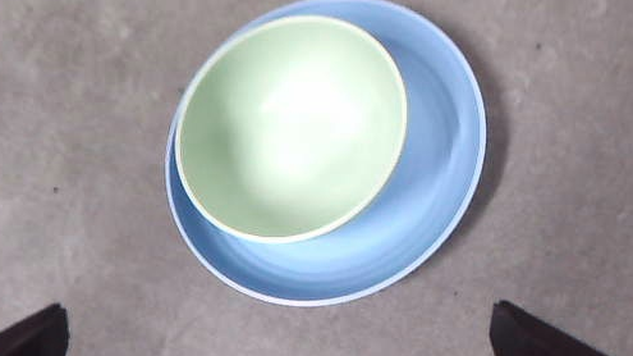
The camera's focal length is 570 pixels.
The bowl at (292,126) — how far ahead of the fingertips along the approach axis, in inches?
around 10.0in
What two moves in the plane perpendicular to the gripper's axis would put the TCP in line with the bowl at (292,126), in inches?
right: 0.3in, then down: 1.1in
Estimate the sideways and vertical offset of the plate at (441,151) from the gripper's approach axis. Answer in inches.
right: 3.8in, then down: 1.4in
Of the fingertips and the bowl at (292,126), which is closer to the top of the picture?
the bowl at (292,126)
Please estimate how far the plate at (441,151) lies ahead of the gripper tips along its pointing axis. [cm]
around 22.6cm
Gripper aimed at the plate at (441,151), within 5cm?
no
